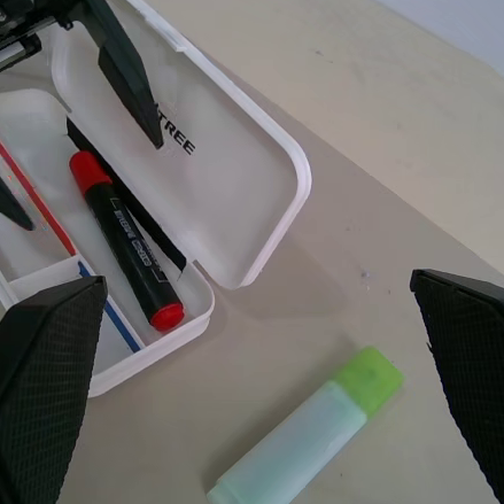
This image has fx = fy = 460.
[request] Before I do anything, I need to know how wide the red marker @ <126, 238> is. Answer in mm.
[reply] 16 millimetres
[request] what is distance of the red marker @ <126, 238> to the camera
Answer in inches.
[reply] 9.0 inches
